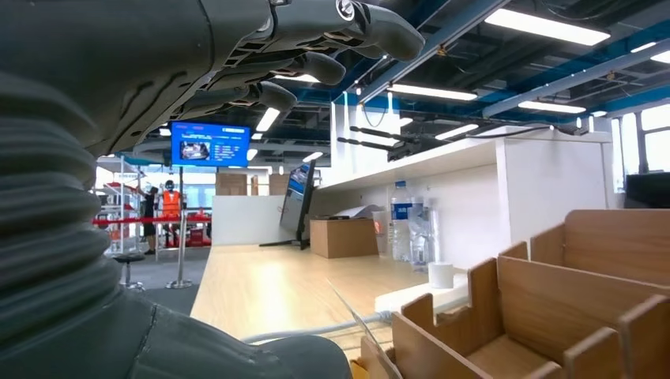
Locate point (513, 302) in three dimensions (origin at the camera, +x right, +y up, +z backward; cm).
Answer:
(10.3, -6.7, -19.7)

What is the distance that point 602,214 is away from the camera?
18.8cm

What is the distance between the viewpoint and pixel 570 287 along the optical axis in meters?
0.16

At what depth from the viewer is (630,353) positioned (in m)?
0.12

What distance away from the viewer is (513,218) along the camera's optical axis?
40.2cm

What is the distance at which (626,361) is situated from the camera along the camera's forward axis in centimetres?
11.7

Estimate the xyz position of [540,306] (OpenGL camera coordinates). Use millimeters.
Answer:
(108, -63, -179)

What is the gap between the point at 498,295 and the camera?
207mm

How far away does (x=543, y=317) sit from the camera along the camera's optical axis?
0.18 m

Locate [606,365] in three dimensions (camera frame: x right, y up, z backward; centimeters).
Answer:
(9.2, -6.1, -11.5)

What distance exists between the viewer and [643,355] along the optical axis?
118 mm

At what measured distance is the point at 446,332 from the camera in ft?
0.65
